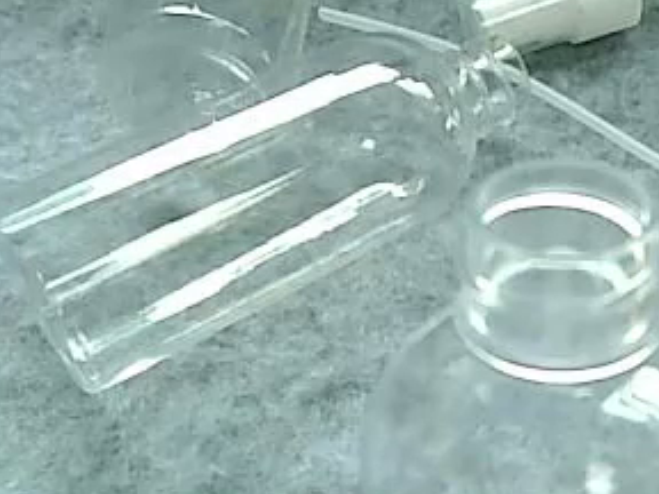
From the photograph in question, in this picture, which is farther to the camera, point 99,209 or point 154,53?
point 154,53

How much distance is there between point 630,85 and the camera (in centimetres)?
25.7

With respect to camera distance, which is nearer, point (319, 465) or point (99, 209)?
point (319, 465)

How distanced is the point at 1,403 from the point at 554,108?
14.4 cm

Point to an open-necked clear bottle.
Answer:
[554, 415]

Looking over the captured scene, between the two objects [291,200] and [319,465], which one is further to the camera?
[291,200]

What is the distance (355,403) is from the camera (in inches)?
8.26

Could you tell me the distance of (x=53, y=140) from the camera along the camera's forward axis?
0.269 meters

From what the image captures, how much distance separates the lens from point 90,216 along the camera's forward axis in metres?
0.223

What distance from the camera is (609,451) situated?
106 mm

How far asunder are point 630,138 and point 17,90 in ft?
0.508

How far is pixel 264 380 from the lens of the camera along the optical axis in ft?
0.711

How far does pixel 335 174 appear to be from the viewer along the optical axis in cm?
24.9

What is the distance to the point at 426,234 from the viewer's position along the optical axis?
0.770 feet

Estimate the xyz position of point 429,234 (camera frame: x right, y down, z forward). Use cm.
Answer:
(2.2, -0.3, 23.5)

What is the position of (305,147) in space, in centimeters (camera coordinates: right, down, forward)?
(-0.5, -2.1, 22.7)

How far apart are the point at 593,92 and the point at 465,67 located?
0.045 meters
